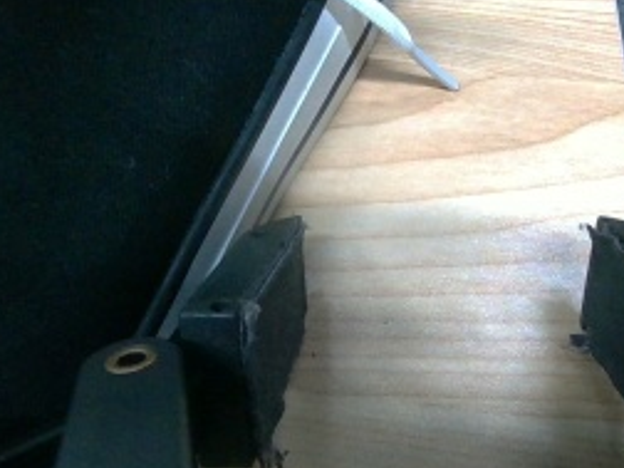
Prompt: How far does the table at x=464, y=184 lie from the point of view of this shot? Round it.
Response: 12 centimetres

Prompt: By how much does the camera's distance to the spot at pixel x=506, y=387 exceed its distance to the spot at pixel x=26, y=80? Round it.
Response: 3 centimetres

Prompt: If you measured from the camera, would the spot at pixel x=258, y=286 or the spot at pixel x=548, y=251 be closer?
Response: the spot at pixel x=258, y=286

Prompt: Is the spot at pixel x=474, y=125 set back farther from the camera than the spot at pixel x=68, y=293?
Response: yes

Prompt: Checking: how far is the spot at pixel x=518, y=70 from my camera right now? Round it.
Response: 14 centimetres

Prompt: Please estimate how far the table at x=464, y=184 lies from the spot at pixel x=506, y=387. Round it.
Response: 5 centimetres

